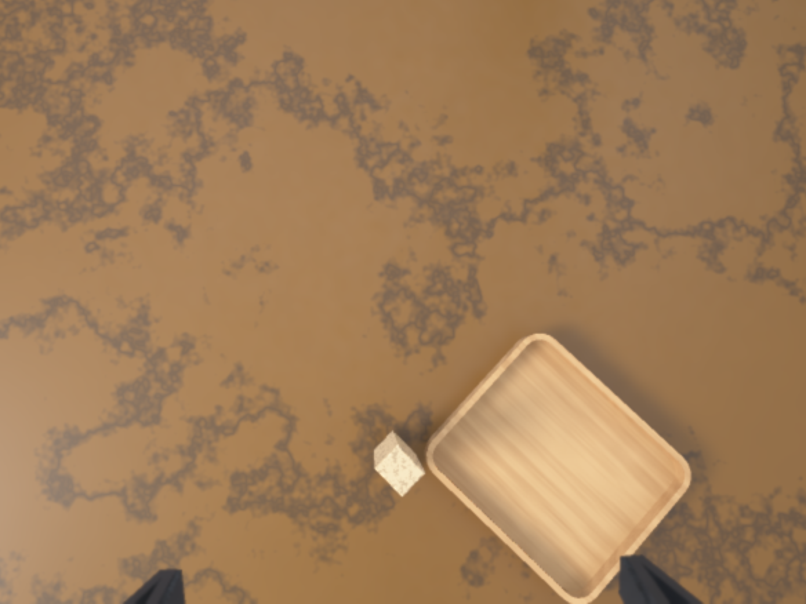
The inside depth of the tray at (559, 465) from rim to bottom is 1.3 cm.
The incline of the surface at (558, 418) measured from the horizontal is 0 degrees.
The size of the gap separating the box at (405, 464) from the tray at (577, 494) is 0.6 cm.
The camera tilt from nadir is 6 degrees.
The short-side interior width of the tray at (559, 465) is 10.6 cm.
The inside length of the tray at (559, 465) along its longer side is 12.8 cm.
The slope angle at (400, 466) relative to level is 0 degrees.
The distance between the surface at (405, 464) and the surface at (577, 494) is 14.0 cm.
